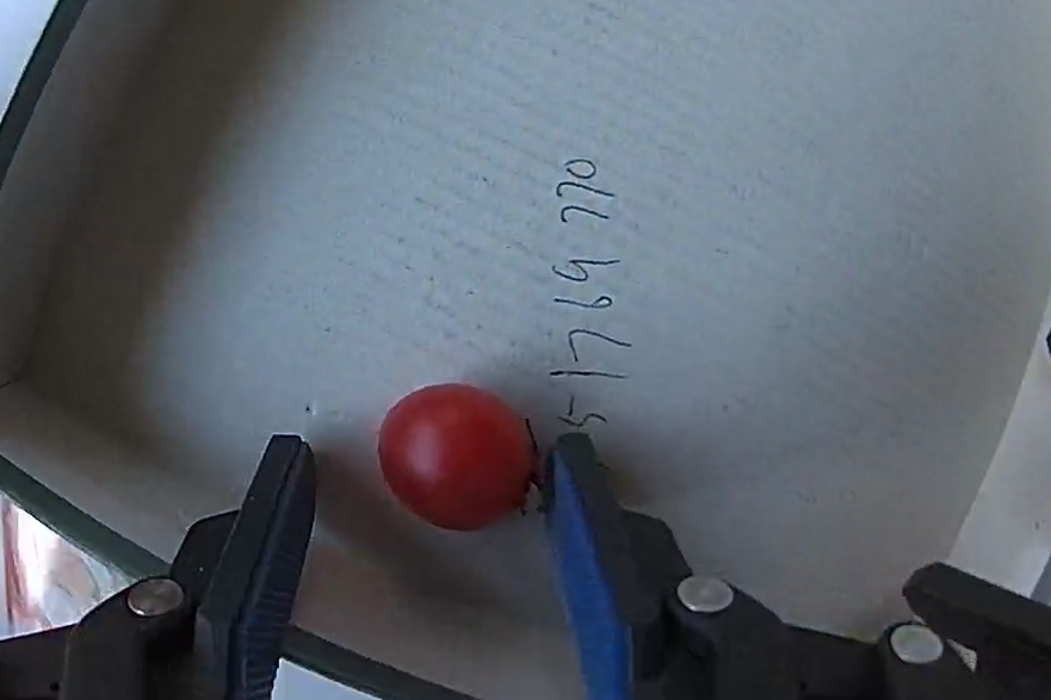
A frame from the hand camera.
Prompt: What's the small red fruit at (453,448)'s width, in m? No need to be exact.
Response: I'd put it at 0.02 meters.

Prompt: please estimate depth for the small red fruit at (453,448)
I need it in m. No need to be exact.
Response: The depth is 0.10 meters.

